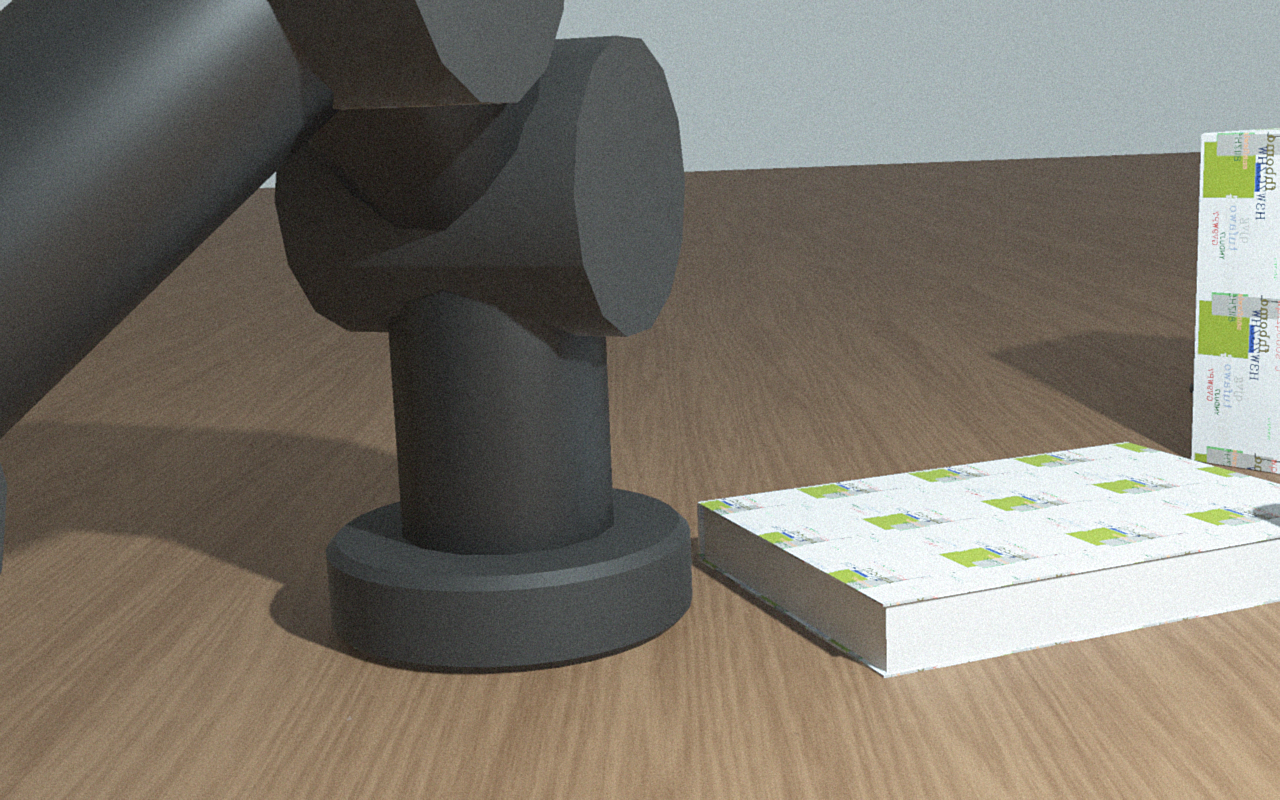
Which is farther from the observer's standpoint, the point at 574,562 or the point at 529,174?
the point at 574,562

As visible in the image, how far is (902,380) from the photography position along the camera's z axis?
104.1 centimetres

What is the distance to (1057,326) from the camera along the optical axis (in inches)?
49.71

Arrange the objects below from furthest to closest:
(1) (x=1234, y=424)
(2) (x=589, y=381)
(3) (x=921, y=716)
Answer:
1. (1) (x=1234, y=424)
2. (2) (x=589, y=381)
3. (3) (x=921, y=716)

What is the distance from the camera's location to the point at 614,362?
1.166 meters

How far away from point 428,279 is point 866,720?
20.8cm

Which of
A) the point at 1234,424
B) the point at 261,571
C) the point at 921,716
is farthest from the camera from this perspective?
the point at 1234,424

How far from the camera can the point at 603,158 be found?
504 mm

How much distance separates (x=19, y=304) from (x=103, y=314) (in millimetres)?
26

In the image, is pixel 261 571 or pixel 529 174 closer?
pixel 529 174

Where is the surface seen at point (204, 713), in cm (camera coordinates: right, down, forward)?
(-14.3, 10.3, 49.2)

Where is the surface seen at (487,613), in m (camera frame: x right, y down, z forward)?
(-0.052, 0.073, 0.509)

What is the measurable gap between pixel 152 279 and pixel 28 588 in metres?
0.276

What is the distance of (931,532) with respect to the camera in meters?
0.575

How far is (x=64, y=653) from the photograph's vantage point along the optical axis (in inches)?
21.83

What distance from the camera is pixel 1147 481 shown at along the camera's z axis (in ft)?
2.096

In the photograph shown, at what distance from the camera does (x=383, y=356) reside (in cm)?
124.2

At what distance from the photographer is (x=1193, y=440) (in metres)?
0.776

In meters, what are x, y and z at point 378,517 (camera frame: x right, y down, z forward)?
(-0.104, 0.047, 0.594)

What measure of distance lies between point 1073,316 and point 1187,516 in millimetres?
762

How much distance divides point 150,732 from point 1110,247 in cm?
165.3

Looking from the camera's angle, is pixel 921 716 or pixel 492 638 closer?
pixel 921 716
